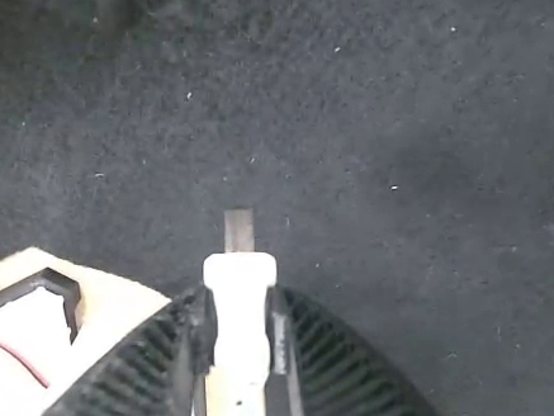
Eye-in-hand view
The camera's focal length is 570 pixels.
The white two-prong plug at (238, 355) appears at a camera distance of 12.8 centimetres.
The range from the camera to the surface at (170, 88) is 17.7 centimetres.
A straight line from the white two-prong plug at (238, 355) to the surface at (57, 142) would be 10.0 centimetres long.
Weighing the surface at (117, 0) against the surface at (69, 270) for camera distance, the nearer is the surface at (117, 0).
